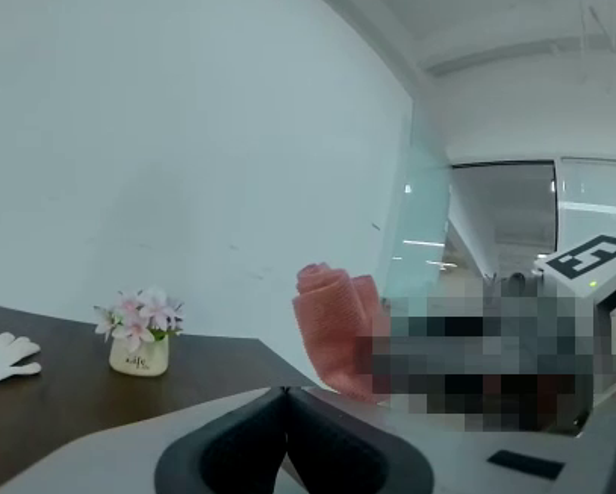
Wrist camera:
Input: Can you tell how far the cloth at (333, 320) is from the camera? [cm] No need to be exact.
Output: The cloth at (333, 320) sits about 14 centimeters away.
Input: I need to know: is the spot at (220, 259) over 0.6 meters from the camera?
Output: Yes.
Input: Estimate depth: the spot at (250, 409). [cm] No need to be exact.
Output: Close to 8 centimeters.
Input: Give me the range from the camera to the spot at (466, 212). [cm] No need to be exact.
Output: Around 270 centimeters.
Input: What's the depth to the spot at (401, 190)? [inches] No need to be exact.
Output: Roughly 62 inches from the viewpoint.
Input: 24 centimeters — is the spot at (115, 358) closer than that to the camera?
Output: No.
